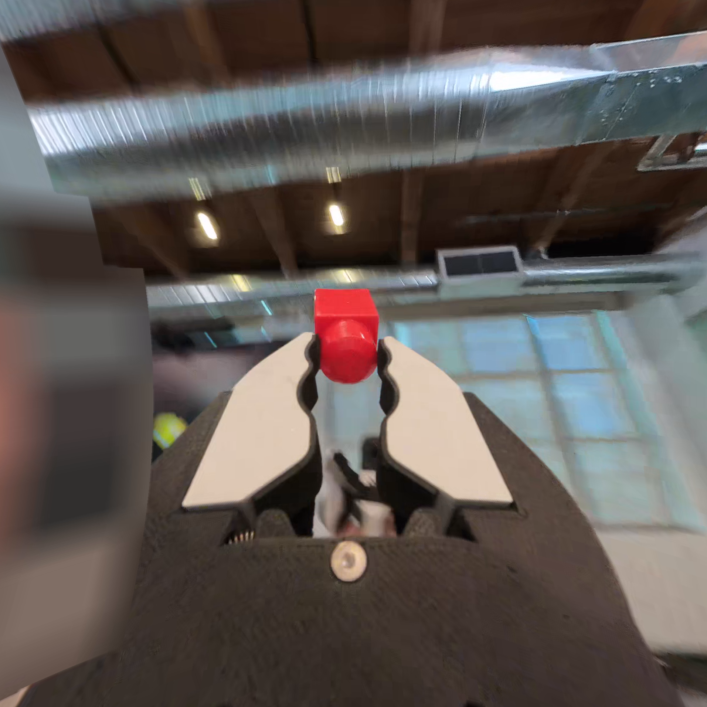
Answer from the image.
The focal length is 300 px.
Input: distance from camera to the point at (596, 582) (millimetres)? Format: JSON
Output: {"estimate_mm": 51}
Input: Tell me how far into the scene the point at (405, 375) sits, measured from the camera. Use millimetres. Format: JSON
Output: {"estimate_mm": 101}
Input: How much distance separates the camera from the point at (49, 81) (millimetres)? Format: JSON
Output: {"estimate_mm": 1941}
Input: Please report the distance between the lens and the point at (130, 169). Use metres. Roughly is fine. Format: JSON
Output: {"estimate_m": 1.74}
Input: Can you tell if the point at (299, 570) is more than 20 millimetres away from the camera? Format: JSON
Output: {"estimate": true}
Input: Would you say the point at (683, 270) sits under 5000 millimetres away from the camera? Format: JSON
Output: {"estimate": true}
